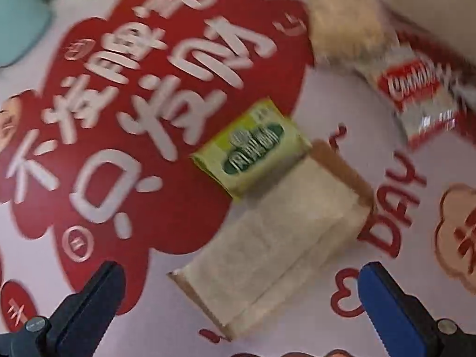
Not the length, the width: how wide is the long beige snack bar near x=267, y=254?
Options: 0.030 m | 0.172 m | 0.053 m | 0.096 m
0.053 m
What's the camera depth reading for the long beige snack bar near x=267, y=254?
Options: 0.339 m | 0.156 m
0.156 m
